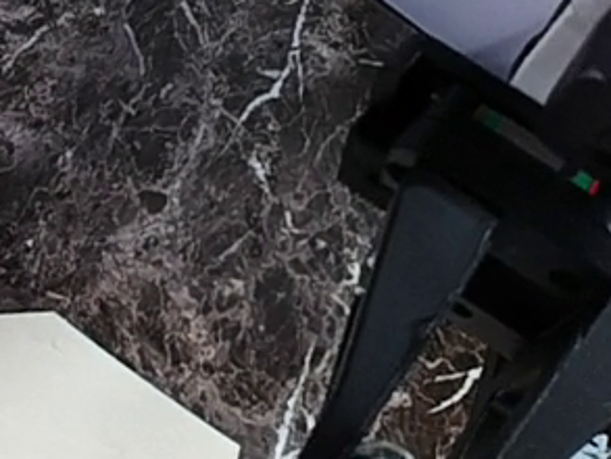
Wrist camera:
the surface at (390, 359) depth from viewpoint: 13 cm
depth reading for the surface at (109, 361): 35 cm
depth at the surface at (23, 311): 34 cm
closest to lens, the surface at (199, 376) or the surface at (359, 78): the surface at (199, 376)
the surface at (86, 149) depth estimate: 40 cm
distance from camera to the surface at (167, 318): 38 cm
